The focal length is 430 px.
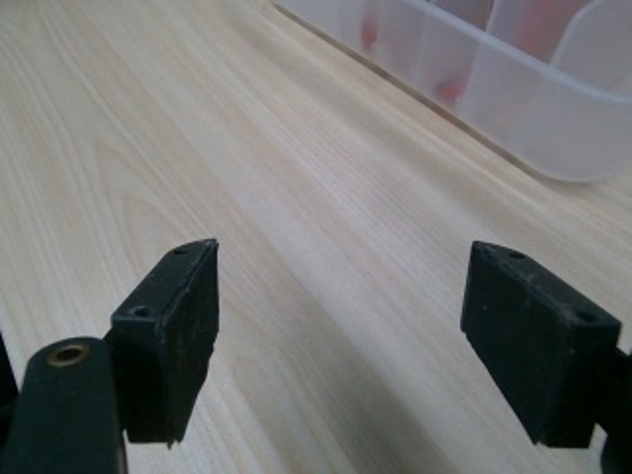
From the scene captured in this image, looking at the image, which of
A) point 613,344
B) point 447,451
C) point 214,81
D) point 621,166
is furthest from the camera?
point 214,81

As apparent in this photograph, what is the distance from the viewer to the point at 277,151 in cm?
19.6

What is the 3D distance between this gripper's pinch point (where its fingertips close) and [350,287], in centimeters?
4.7

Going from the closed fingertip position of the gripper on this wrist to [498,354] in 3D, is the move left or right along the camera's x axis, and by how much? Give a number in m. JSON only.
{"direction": "right", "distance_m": 0.032}

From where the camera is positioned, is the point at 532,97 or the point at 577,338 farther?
the point at 532,97

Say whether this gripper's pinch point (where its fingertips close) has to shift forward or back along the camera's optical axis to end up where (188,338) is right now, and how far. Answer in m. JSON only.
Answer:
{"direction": "back", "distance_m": 0.034}

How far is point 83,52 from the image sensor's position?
0.837 ft

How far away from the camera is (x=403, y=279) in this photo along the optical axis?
0.157 metres

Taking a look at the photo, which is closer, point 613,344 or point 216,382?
point 613,344

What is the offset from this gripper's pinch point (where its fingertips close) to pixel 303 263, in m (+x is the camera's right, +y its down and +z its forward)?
(-0.010, 0.004, 0.052)

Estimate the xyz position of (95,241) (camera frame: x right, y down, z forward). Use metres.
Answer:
(-0.096, 0.002, 0.182)

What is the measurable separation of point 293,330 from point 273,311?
0.035 ft

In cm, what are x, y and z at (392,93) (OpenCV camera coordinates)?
(3.6, -6.8, 20.5)

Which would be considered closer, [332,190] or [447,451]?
[447,451]

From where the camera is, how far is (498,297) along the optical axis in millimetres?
88

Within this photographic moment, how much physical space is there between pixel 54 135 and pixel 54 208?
0.051m

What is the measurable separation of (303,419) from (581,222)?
4.82 inches

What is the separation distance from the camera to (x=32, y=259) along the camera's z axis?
18.1cm

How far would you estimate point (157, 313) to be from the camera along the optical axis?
0.067 m

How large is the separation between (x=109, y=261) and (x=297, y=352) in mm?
90

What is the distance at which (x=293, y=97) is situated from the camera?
21.2cm

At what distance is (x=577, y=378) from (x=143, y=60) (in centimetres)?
25.7

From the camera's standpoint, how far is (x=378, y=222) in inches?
6.71

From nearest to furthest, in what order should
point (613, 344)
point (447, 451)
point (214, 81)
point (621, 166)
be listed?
1. point (613, 344)
2. point (447, 451)
3. point (621, 166)
4. point (214, 81)

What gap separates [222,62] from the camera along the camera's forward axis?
23.3 centimetres

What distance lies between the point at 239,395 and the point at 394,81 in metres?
0.158

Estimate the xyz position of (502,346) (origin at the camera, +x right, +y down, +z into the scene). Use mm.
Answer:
(37, 22, 86)
